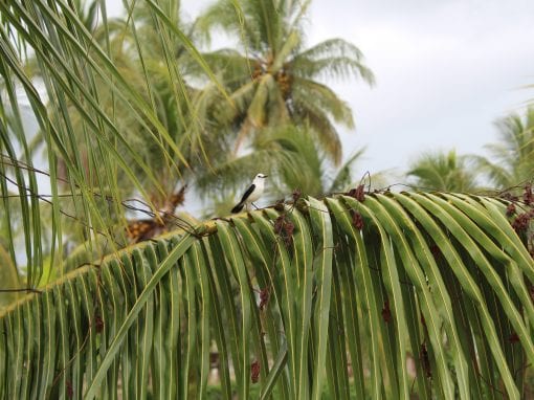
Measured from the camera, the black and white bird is 2.99 metres away.
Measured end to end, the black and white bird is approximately 0.13 metres.
